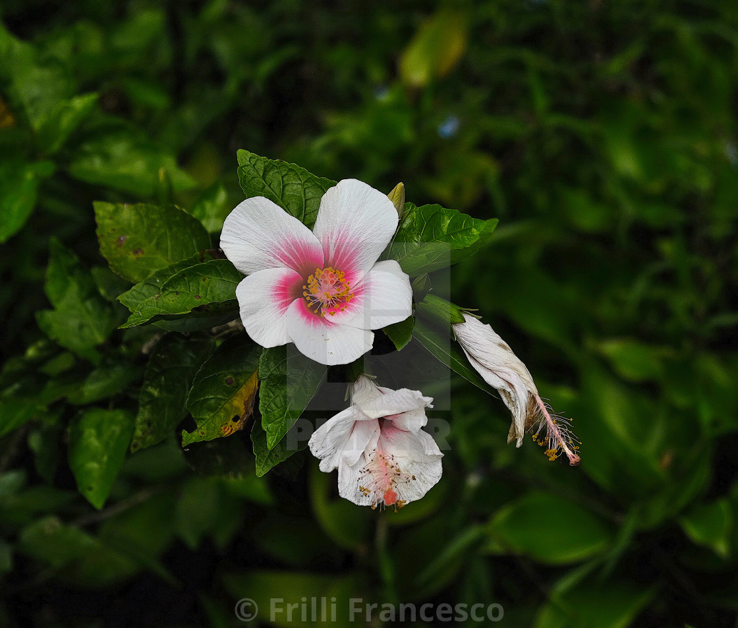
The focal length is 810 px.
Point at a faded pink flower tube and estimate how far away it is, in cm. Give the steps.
Location: (515, 389)
Edges: (462, 312), (574, 465)
Size in pixels = sqrt((574 - 462)**2 + (465 - 312)**2) = 190 px
Real size ~ 7.7 cm
Distance = focal length * real size / size in pixels = 810 * 7.7 / 190 = 32.8 cm
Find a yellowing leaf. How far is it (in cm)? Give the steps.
Location: (223, 391)
Edges: (198, 441), (247, 337)
Size in pixels = sqrt((247 - 198)**2 + (441 - 337)**2) = 115 px
Real size ~ 4.8 cm
Distance = focal length * real size / size in pixels = 810 * 4.8 / 115 = 33.8 cm
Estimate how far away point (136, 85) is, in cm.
61.5
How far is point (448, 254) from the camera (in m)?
0.33
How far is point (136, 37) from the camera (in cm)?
61.7
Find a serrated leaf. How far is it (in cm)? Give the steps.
Location: (74, 306)
Edges: (53, 239), (93, 360)
Size in pixels = sqrt((93 - 53)**2 + (360 - 239)**2) = 127 px
Real size ~ 6.5 cm
Distance = focal length * real size / size in pixels = 810 * 6.5 / 127 = 41.5 cm
